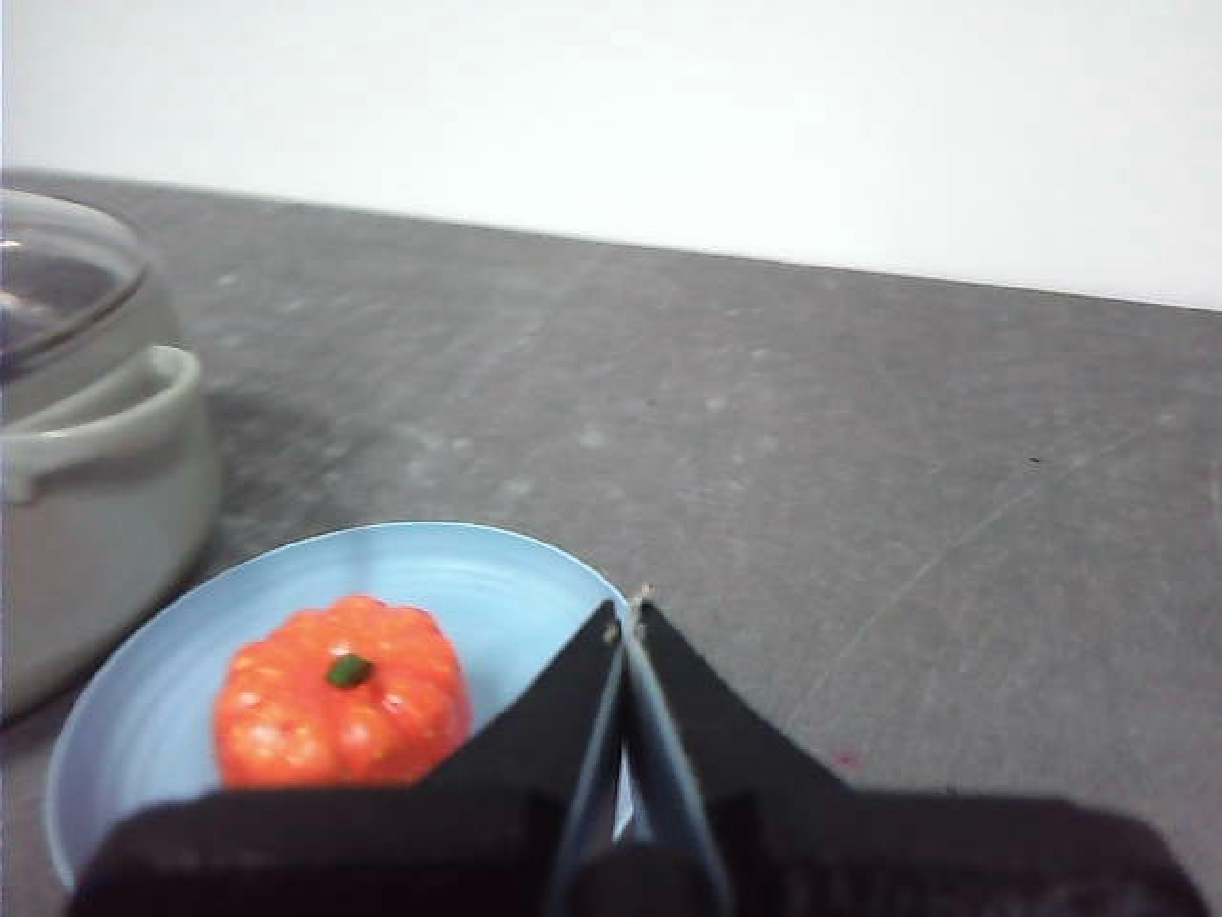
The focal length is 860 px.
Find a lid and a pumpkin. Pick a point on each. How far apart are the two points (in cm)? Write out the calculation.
Lid: at (69, 258), depth ≈ 39.0 cm
Pumpkin: at (350, 696), depth ≈ 26.1 cm
Gap in the image plane ≈ 23.3 cm
Depth gap = 39.0 − 26.1 = 12.9 cm
Distance = √(gap in the image plane² + depth gap²) = √(23.3² + 12.9²) = 26.6 cm
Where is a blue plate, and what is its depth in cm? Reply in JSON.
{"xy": [510, 597], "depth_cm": 37.1}
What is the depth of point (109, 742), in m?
0.295
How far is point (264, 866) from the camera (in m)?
0.052
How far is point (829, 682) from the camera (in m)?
0.347
